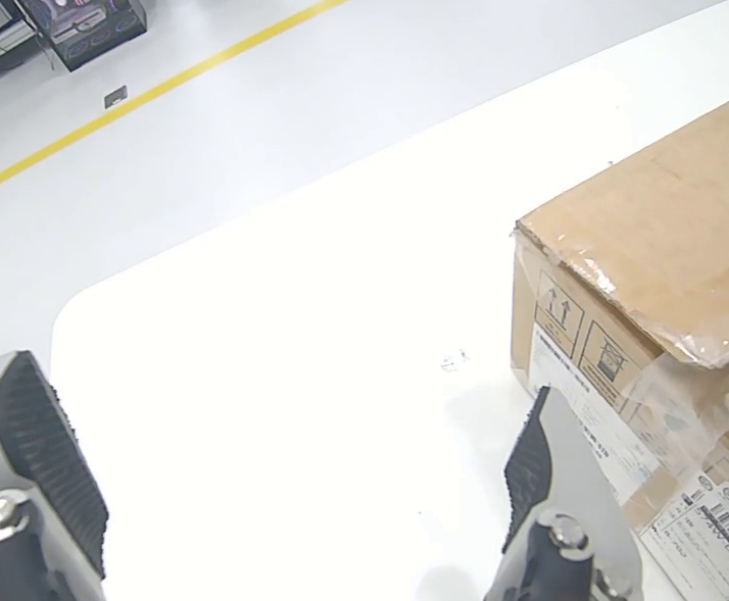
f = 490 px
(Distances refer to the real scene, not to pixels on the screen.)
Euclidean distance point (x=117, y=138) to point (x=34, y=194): 0.42 m
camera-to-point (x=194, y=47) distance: 2.25 m
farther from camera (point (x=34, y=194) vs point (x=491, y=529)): point (x=34, y=194)
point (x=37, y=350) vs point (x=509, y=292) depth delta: 0.95 m
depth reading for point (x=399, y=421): 0.39 m
